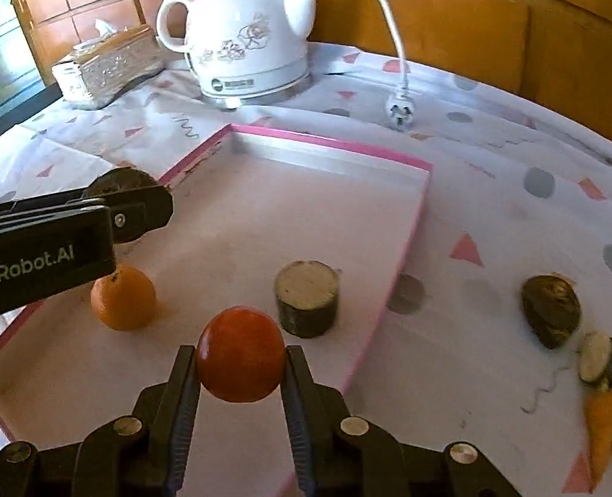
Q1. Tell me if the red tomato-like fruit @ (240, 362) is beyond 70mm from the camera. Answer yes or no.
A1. Yes

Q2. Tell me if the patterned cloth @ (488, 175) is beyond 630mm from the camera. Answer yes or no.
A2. No

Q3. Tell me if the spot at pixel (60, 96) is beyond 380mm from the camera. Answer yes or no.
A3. Yes

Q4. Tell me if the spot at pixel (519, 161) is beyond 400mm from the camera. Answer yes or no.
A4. No

